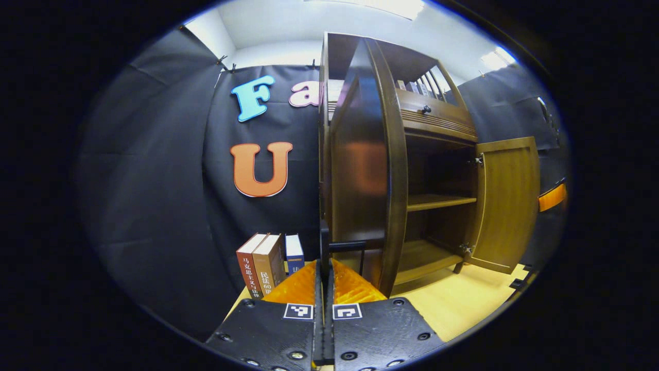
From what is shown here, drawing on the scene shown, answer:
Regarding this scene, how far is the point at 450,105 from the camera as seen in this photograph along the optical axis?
367mm

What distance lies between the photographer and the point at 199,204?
0.566 m

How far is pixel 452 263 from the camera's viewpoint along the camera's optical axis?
0.422 meters

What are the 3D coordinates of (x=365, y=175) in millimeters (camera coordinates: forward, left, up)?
(186, -44, 16)

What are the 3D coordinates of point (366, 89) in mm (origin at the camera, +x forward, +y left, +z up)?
(156, -46, 130)

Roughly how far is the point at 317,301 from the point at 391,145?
147mm

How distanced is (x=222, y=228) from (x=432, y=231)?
3.456ft

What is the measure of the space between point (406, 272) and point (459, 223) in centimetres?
31.3

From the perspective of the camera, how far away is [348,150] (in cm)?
23.9

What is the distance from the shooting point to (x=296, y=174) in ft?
2.527

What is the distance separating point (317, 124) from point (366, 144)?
69.3 centimetres

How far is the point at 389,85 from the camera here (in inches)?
5.20

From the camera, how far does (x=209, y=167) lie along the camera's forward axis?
657 mm

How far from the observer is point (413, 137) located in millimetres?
382

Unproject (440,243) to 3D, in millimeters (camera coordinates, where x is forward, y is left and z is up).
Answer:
(586, -526, -292)

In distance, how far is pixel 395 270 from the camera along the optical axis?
0.468 ft

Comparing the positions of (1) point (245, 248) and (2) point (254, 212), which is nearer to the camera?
(1) point (245, 248)

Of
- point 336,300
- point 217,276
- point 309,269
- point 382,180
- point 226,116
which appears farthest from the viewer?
point 226,116

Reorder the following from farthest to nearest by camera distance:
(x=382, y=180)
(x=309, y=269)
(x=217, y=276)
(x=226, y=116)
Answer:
(x=226, y=116) → (x=217, y=276) → (x=382, y=180) → (x=309, y=269)

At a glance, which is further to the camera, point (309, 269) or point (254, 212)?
point (254, 212)

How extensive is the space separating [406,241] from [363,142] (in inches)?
28.41

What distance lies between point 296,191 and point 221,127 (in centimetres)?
55.8

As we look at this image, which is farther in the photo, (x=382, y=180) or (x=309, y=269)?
(x=382, y=180)
